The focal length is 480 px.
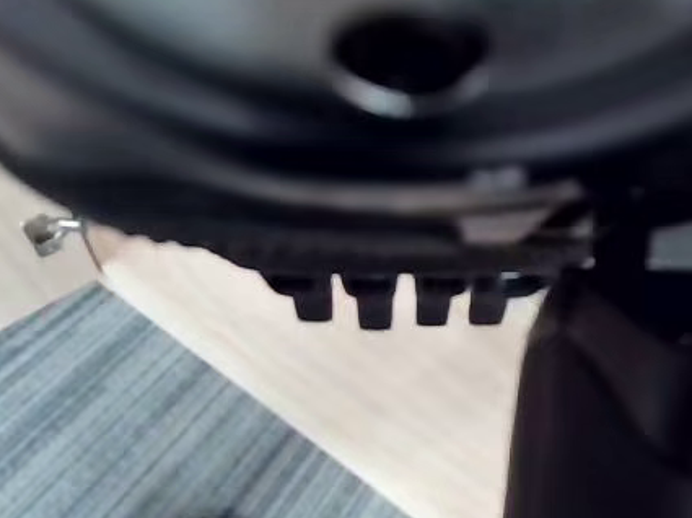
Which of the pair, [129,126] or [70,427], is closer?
[129,126]

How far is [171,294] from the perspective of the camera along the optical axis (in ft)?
1.832

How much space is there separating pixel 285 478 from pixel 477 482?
0.723 feet

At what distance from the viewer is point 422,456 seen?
1.697 feet

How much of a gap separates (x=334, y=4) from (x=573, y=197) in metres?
0.026

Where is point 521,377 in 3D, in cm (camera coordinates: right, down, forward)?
(2.0, 1.4, 5.2)

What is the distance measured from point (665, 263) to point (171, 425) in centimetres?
57.4

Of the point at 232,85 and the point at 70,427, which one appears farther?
the point at 70,427

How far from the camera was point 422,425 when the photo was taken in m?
0.526

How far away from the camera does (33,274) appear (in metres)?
0.504

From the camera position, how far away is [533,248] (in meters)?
0.049

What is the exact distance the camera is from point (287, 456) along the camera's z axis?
545 millimetres

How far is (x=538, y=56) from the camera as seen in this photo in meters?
0.040

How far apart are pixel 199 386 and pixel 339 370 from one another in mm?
163

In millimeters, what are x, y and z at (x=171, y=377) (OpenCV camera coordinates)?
(-196, 137, 565)

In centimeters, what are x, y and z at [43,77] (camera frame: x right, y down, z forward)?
(-2.6, -1.6, 4.9)

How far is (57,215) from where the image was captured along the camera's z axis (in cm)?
47.1

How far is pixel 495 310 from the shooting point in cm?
10.4

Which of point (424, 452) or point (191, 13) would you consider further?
point (424, 452)

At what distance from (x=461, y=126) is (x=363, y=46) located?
10mm

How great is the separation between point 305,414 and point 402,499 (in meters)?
0.152
